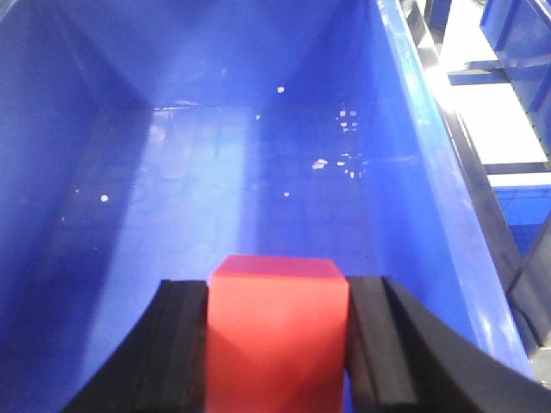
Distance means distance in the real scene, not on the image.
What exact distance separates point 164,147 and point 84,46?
0.139 meters

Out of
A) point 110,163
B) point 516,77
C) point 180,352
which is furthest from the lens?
point 516,77

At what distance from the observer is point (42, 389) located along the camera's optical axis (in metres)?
0.332

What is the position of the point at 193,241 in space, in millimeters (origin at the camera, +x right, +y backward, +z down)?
(-79, -412, 48)

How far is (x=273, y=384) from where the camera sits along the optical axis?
10.0cm

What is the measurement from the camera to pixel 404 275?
0.302 meters

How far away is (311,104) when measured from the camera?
52.9 cm

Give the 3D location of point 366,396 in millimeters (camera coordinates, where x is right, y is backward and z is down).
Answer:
(18, -82, 39)

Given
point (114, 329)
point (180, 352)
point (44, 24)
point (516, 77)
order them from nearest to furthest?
point (180, 352) → point (114, 329) → point (44, 24) → point (516, 77)

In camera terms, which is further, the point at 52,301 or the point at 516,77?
the point at 516,77

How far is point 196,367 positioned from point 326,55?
1.463 feet

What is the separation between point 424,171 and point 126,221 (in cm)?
30.1

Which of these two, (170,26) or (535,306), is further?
(170,26)

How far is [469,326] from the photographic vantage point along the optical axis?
0.612 feet

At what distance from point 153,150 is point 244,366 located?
424 millimetres

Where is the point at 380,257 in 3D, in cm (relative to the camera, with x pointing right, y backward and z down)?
(9.3, -37.8, 5.8)

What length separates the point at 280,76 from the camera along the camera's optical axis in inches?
19.77

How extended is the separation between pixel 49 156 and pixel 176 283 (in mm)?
383

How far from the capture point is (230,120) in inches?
20.50

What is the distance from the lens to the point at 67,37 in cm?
46.2

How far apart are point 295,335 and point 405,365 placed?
0.090 feet

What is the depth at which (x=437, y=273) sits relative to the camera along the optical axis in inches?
8.95

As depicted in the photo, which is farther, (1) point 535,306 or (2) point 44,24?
(2) point 44,24
